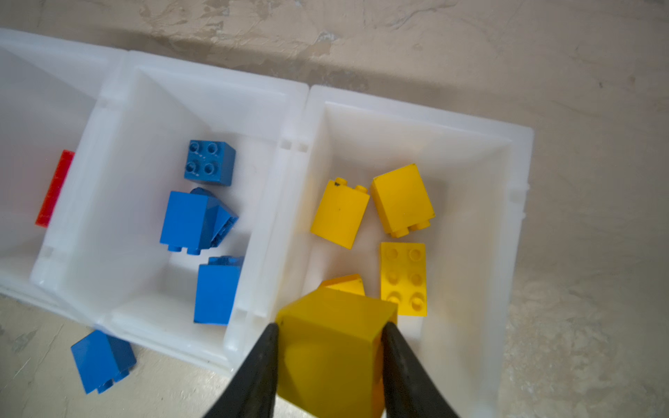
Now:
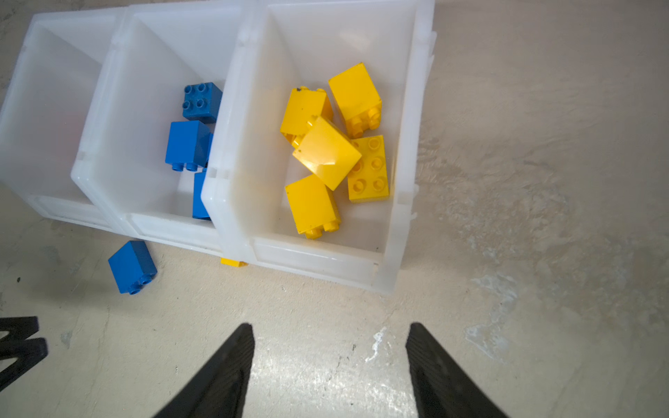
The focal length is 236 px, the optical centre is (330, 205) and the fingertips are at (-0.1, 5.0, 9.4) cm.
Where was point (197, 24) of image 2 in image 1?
[222, 92]
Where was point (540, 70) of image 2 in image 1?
[590, 192]
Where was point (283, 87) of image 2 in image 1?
[319, 178]
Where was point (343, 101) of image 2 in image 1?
[390, 208]
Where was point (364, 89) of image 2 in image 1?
[416, 197]
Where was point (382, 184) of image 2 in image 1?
[420, 302]
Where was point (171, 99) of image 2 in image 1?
[171, 155]
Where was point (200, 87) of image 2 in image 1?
[210, 148]
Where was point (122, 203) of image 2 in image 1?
[99, 303]
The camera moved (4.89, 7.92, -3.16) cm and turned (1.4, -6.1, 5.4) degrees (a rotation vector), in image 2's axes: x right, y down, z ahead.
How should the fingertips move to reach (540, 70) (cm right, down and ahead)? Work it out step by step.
Same point in image 1: (590, 192)
Lens distortion: small
With the camera's turn undone = (590, 192) rotated by (-1.4, 6.1, -5.4) degrees = (650, 167)
Disparity in x = 650 - 540 = 110 px
Pixels from centre = 650 - 330 = 320 px
Depth = (focal length * move right - pixels from centre * move ahead) / disparity = (236 * 4.89 - 320 * (-3.16)) / 110 = (1154.04 - (-1011.2)) / 110 = 2165.24 / 110 = 19.7 cm
Right of the camera: about 17.6 cm
Down from the camera: about -10.6 cm
From the fingertips = (right, down, depth) - fingertips = (17.6, -10.6, 19.7) - (-0.1, 5.0, 9.4) = (17.7, -15.6, 10.3) cm
Is that point where the fingertips would close? no
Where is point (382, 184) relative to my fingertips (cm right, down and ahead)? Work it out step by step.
Same point in image 1: (420, 302)
Lens distortion: small
With the camera's turn undone = (420, 302) rotated by (-1.4, 6.1, -5.4) degrees = (461, 303)
Disparity in y = 303 - 184 = 119 px
Pixels from centre = 303 - 205 = 98 px
Depth = (focal length * move down - pixels from centre * move ahead) / disparity = (236 * 7.92 - 98 * (-3.16)) / 119 = (1869.12 - (-309.68)) / 119 = 2178.8 / 119 = 18.3 cm
Right of the camera = (x - centre x) * depth / focal length = (382 - 330) * 18.3 / 236 = 4.0 cm
Down from the camera = (y - centre y) * depth / focal length = (184 - 205) * 18.3 / 236 = -1.6 cm
From the fingertips = (right, down, depth) - fingertips = (4.0, -1.6, 18.3) - (-0.1, 5.0, 9.4) = (4.1, -6.6, 8.9) cm
Is that point where the fingertips would close? no
